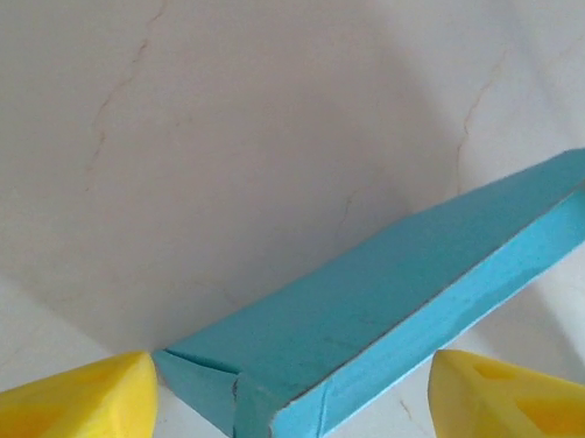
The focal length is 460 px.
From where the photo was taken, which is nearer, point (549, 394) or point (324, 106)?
point (549, 394)

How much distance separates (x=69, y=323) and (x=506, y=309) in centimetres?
32.0

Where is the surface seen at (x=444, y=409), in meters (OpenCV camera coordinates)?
(0.029, 0.036, 0.088)

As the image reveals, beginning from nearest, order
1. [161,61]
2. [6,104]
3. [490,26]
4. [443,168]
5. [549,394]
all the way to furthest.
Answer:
[549,394]
[6,104]
[161,61]
[443,168]
[490,26]

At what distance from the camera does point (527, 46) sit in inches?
17.50

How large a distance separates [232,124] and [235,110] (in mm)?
10

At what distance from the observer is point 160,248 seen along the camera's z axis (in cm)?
25.8

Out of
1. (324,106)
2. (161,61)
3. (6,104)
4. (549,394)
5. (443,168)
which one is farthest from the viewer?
(443,168)

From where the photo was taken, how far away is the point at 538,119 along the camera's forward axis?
0.433 metres

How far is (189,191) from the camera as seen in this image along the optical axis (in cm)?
27.1

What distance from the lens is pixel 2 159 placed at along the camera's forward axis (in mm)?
229

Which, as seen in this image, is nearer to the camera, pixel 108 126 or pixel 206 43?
pixel 108 126

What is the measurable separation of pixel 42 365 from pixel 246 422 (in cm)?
14.5

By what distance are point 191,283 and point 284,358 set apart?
13.5 centimetres

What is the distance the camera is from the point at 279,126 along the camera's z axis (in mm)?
305

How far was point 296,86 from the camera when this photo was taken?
316mm

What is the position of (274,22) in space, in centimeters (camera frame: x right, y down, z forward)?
(-1.3, -13.8, 31.6)

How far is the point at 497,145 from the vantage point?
1.314 ft

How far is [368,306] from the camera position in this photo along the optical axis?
155 millimetres

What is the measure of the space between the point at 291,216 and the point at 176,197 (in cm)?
7.5

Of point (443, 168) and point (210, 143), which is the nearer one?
point (210, 143)

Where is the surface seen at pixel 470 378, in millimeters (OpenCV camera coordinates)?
(30, 27, 78)

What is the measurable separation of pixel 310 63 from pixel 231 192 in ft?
0.379
